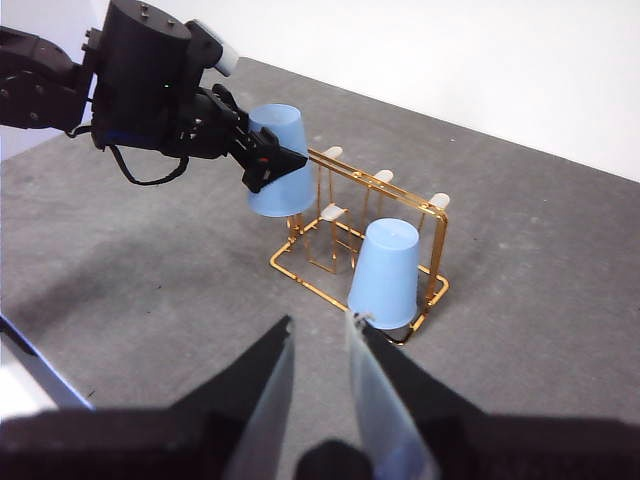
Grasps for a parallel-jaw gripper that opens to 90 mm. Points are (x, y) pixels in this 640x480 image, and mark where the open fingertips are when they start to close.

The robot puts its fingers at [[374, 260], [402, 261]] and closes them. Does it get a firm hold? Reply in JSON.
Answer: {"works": false, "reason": "too_narrow"}

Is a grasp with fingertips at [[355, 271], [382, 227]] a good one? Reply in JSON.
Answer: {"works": false, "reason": "blocked"}

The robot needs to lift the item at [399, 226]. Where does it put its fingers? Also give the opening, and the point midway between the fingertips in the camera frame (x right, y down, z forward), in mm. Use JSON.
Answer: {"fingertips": [[350, 256], [427, 266]], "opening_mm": 82, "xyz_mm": [65, 24, 482]}

